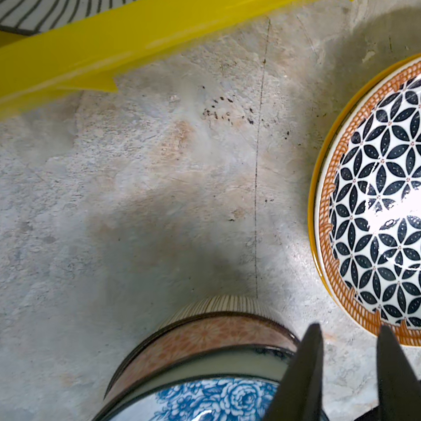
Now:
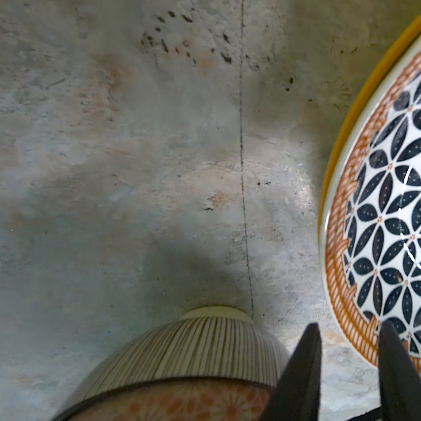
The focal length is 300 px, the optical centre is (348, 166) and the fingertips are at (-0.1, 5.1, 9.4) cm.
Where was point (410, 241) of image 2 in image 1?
[373, 236]
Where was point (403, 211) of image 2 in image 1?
[366, 213]
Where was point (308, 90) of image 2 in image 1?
[298, 139]
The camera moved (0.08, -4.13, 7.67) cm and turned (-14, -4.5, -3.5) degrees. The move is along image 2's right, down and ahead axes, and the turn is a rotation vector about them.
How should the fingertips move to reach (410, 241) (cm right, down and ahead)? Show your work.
In image 1: (373, 236)
Lens distortion: small
Corrected for the turn = (373, 236) rotated by (14, 4.5, 3.5) degrees = (394, 164)
Parallax in y = 164 - 241 = -77 px
Pixels from centre = 164 - 166 = -2 px
Depth = (focal length * move down - pixels from centre * move ahead) / parallax = (300 * (-4.13) - (-2) * 7.67) / (-77) = (-1239 - (-15.34)) / (-77) = -1223.66 / (-77) = 15.9 cm
Right of the camera ~ 3.3 cm
Down from the camera ~ 3.7 cm
From the fingertips = (right, down, depth) - fingertips = (3.3, 3.7, 15.9) - (-0.1, 5.1, 9.4) = (3.4, -1.4, 6.5) cm
Between the fingers? no
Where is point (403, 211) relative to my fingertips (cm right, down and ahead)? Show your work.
In image 1: (366, 213)
Lens distortion: small
Corrected for the turn = (366, 213) rotated by (14, 4.5, 3.5) degrees = (389, 141)
Parallax in y = 141 - 211 = -70 px
Pixels from centre = 141 - 166 = -25 px
Depth = (focal length * move down - pixels from centre * move ahead) / parallax = (300 * (-4.13) - (-25) * 7.67) / (-70) = (-1239 - (-191.75)) / (-70) = -1047.25 / (-70) = 15.0 cm
Right of the camera ~ 2.8 cm
Down from the camera ~ 2.1 cm
From the fingertips = (right, down, depth) - fingertips = (2.8, 2.1, 15.0) - (-0.1, 5.1, 9.4) = (2.9, -3.0, 5.6) cm
Between the fingers? no
